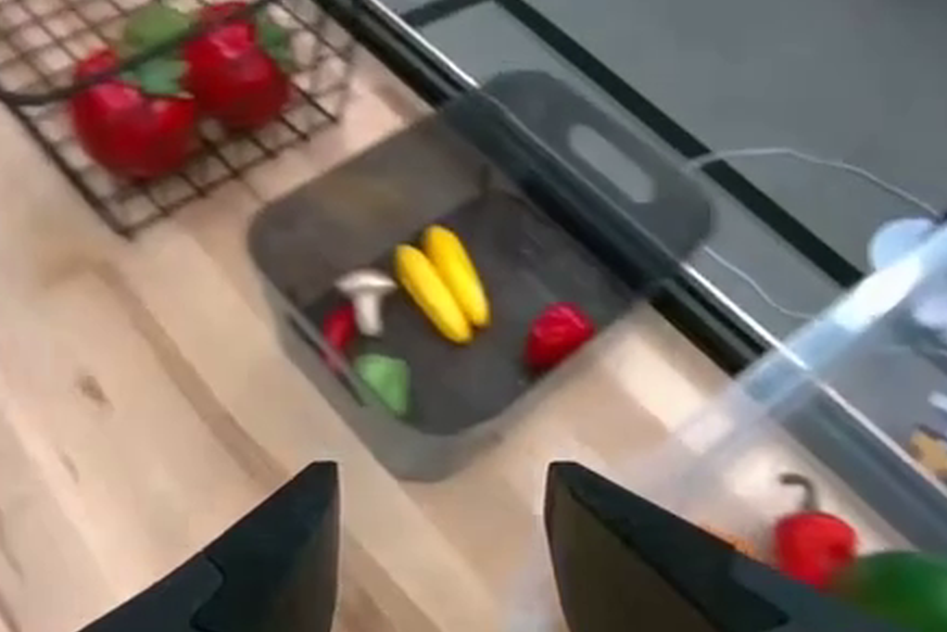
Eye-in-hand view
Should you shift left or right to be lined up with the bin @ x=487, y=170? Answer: Right.
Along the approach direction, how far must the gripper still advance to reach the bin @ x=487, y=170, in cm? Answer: 34.4 cm.
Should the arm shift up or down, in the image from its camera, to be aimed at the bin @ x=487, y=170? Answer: Up.
